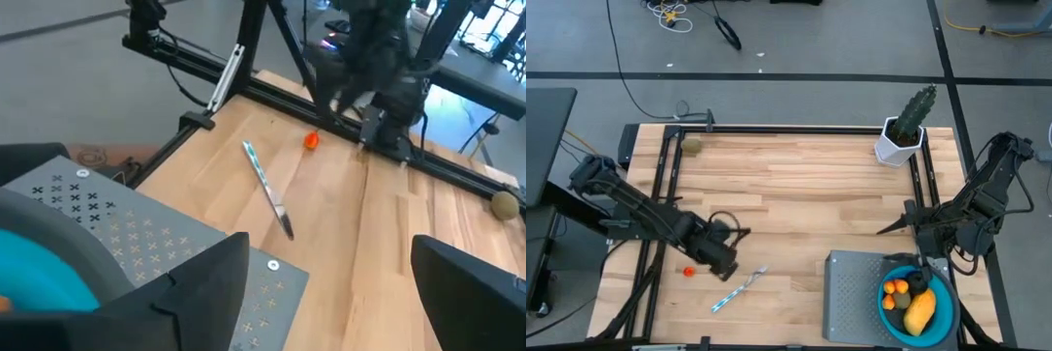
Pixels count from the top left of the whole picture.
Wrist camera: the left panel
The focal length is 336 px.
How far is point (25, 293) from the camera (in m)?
0.15
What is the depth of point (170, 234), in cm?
25.7
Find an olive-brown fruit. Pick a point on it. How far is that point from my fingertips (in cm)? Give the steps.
Where the fingertips would meet: pixel (337, 245), depth ≈ 10.9 cm
Olive-brown fruit: pixel (505, 205), depth ≈ 73.1 cm
Ahead = object depth - fingertip depth = 73.1 - 10.9 = 62.2 cm
Right of the fingertips ≈ 43.1 cm
Down from the fingertips ≈ 1.8 cm
Distance = √(ahead² + right² + down²) = √(62.2² + 43.1² + 1.8²) = 75.7 cm
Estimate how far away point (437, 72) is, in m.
1.01
